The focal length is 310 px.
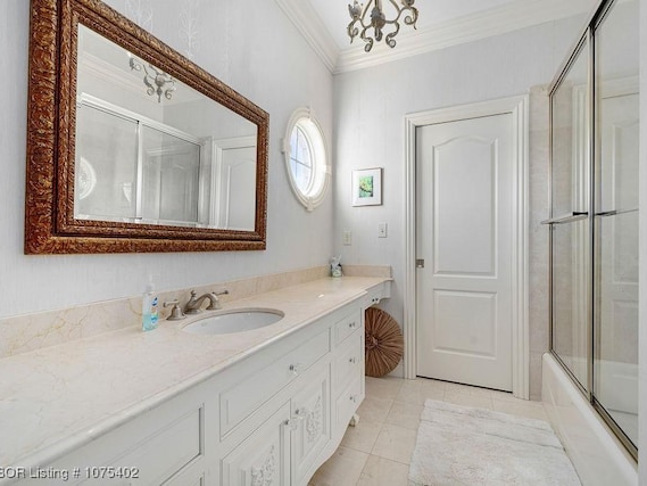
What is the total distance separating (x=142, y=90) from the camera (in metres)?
1.19

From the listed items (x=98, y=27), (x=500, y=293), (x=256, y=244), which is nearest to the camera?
(x=98, y=27)

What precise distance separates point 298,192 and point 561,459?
2.13m

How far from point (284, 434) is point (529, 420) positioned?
5.68 feet

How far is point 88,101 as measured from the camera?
1.00 meters

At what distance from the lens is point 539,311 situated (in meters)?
2.22

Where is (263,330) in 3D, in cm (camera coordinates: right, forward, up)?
(-20, 106, -30)

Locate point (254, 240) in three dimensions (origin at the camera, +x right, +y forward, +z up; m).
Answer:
(-0.40, 1.80, 0.01)

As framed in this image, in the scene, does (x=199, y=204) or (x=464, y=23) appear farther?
(x=464, y=23)

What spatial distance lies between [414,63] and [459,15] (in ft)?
1.39

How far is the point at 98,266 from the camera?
104cm

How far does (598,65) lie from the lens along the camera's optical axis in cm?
149

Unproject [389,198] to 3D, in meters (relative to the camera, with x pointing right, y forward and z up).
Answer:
(0.56, 2.67, 0.38)

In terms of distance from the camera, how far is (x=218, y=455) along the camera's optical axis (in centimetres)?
80

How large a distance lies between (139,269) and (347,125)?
2.22m

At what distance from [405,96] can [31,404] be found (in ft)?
9.29

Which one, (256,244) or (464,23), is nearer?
(256,244)

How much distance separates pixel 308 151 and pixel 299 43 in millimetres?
771

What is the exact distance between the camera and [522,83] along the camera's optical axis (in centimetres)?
228

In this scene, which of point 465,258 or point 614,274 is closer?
point 614,274

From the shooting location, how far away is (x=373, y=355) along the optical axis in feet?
8.68

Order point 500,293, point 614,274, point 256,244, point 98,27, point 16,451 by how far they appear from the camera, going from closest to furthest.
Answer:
point 16,451, point 98,27, point 614,274, point 256,244, point 500,293

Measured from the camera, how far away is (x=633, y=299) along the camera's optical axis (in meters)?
1.15
